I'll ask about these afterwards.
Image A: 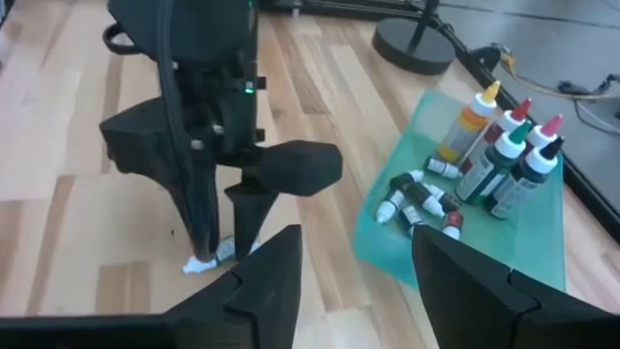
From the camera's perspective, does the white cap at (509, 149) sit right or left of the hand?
right
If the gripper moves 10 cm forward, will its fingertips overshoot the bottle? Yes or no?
no
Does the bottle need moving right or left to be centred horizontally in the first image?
left
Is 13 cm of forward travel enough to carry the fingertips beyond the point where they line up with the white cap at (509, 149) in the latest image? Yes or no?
no
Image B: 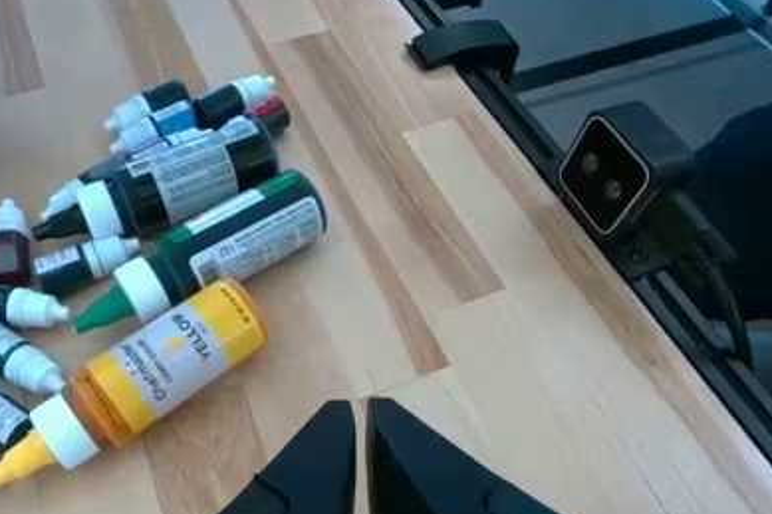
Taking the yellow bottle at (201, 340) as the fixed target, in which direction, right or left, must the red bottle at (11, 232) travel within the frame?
right
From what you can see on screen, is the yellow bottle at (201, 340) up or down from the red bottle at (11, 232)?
down
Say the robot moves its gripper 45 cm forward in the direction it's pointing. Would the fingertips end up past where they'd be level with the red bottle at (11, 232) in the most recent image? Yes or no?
yes
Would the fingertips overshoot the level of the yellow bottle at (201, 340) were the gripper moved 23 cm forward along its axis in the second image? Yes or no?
yes
